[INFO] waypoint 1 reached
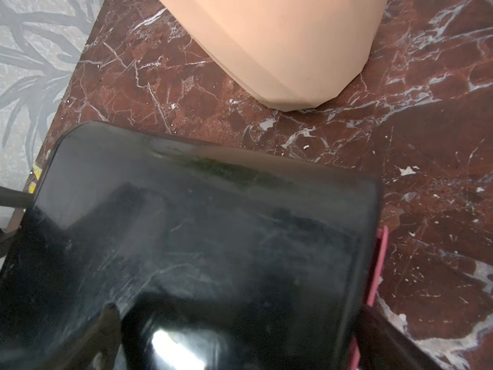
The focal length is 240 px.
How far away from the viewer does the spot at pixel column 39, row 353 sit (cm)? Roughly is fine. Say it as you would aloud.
eleven centimetres
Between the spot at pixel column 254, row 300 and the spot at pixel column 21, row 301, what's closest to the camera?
the spot at pixel column 254, row 300
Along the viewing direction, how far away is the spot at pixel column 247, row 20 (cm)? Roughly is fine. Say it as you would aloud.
fifteen centimetres
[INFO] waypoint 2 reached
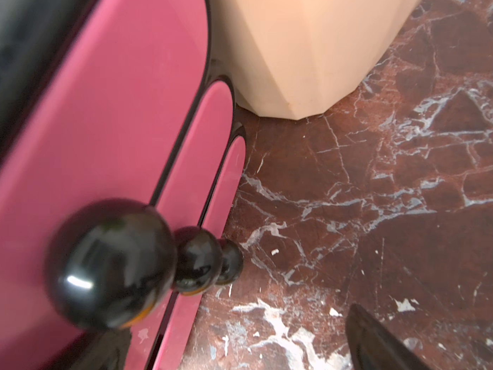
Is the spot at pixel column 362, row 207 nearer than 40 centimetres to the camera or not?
yes
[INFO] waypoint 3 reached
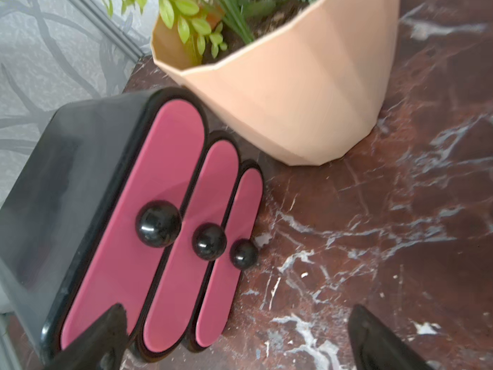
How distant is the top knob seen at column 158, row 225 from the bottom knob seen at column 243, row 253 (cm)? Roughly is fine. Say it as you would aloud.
eleven centimetres
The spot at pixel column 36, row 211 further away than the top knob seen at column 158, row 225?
yes
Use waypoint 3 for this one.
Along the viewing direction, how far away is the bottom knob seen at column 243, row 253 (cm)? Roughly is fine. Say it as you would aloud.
twenty-four centimetres
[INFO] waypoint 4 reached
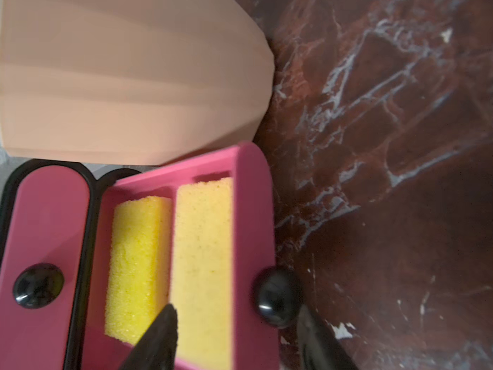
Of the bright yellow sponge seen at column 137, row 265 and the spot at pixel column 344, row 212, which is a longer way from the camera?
the bright yellow sponge seen at column 137, row 265
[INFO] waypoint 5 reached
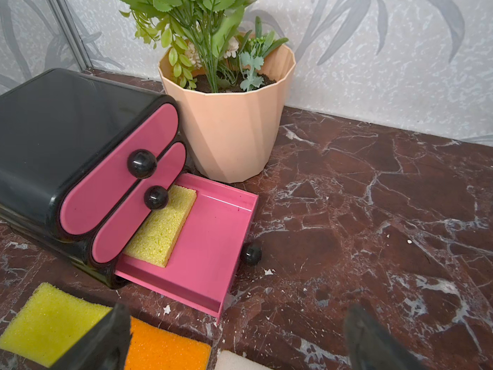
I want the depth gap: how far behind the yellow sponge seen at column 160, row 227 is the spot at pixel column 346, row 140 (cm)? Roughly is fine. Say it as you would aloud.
seventeen centimetres
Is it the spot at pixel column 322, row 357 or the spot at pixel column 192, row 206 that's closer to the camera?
the spot at pixel column 322, row 357
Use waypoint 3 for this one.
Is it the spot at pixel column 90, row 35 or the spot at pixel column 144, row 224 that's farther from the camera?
the spot at pixel column 90, row 35
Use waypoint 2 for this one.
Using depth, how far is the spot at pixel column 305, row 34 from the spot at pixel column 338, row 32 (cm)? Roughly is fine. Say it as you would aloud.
two centimetres
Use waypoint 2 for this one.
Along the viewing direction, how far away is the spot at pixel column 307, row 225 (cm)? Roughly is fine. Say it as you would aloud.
twenty centimetres
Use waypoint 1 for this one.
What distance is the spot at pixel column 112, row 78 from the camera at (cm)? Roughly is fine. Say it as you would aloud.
forty-eight centimetres
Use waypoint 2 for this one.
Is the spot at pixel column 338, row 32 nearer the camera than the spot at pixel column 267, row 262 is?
yes
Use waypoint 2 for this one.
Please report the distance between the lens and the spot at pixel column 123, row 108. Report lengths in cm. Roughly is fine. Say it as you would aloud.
six centimetres
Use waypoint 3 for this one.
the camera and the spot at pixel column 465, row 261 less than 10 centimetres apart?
no
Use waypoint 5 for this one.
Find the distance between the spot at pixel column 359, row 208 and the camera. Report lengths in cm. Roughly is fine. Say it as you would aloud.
forty-one centimetres
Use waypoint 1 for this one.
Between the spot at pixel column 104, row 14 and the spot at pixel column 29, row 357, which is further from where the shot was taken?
the spot at pixel column 104, row 14
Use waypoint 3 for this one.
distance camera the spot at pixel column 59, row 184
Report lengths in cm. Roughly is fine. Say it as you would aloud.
nineteen centimetres
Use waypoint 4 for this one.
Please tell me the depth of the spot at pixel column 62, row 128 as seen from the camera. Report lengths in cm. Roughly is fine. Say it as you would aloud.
fourteen centimetres
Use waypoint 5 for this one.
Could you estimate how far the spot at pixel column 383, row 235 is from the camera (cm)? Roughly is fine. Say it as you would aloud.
thirty-eight centimetres
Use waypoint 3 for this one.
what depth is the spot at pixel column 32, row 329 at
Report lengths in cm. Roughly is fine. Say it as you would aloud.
thirteen centimetres
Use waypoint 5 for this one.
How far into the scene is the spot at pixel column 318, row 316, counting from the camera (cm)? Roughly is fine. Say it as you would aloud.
thirty-one centimetres
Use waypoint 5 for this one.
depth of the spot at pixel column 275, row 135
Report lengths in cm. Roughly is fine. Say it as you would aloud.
forty centimetres
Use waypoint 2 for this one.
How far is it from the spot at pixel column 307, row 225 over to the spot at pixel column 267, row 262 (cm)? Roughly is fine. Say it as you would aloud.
four centimetres
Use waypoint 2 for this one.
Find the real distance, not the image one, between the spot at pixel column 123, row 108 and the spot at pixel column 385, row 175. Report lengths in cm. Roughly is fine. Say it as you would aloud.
twenty-one centimetres
